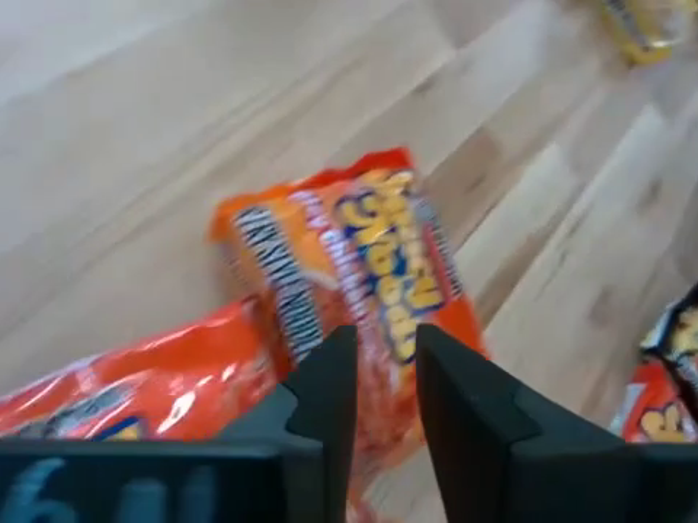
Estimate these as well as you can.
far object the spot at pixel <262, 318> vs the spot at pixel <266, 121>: The spot at pixel <266, 121>
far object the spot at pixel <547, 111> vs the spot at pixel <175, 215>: The spot at pixel <547, 111>
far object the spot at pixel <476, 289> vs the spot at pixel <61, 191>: The spot at pixel <476, 289>
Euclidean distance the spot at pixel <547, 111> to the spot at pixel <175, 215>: 27 centimeters
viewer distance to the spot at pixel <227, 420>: 15 centimeters
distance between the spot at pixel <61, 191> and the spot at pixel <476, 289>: 21 centimeters
